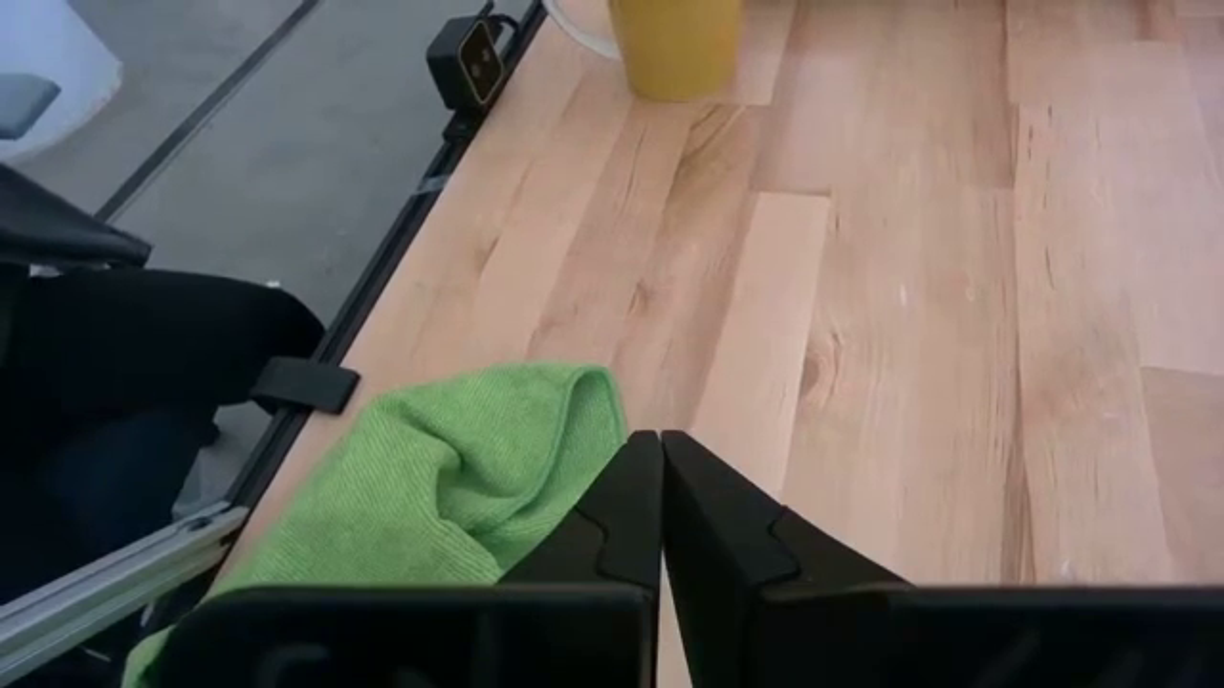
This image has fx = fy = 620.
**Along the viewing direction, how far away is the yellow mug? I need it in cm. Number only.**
39.0

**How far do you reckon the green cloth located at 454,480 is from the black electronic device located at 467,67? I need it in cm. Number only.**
29.0

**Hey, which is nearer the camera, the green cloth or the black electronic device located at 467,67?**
green cloth

